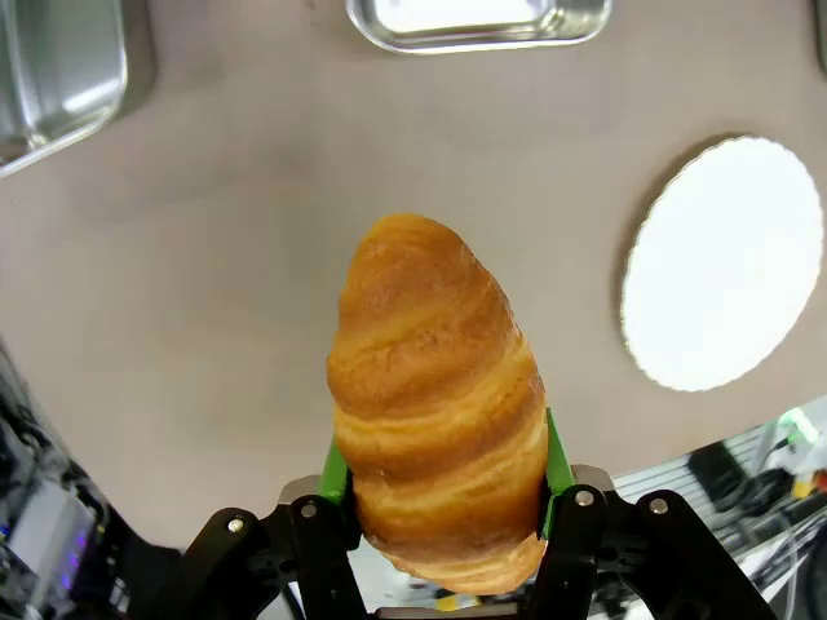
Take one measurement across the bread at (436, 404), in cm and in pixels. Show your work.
True size: about 5.3 cm
Edge pixels: (334, 418), (543, 391)
Size in pixels = sqrt((543 - 334)^2 + (418 - 391)^2) = 211 px
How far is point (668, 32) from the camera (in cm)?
23.4
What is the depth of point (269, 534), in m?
0.10
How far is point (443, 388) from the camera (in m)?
0.10
